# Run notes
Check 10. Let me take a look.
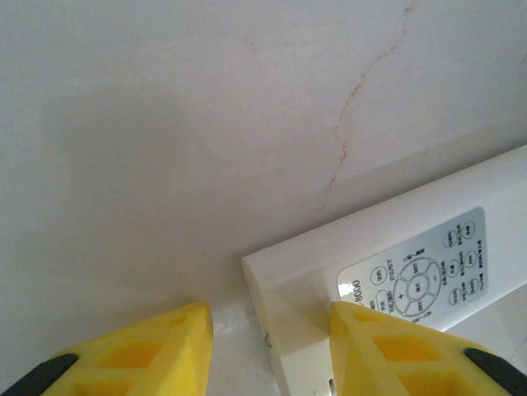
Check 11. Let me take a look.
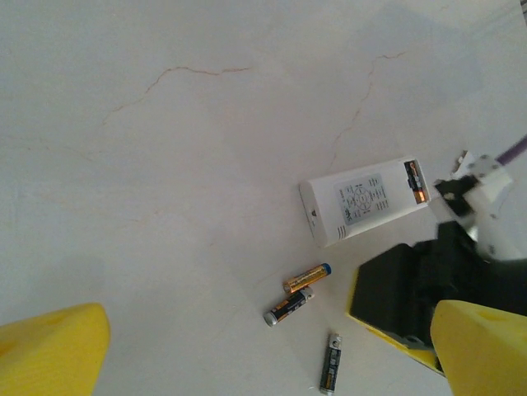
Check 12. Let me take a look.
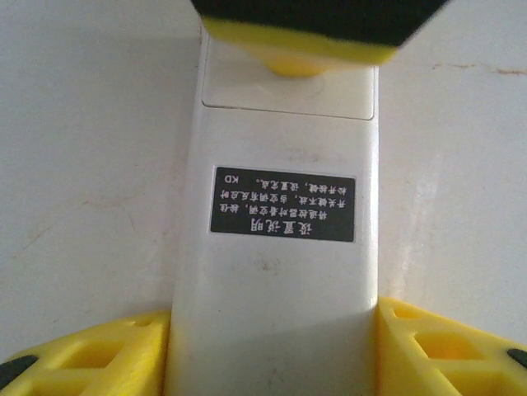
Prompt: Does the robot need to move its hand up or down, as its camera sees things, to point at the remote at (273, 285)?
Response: Up

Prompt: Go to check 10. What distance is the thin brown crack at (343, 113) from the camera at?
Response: Approx. 10.2 centimeters

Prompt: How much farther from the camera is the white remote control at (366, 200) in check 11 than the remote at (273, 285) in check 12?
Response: 20.3 centimeters

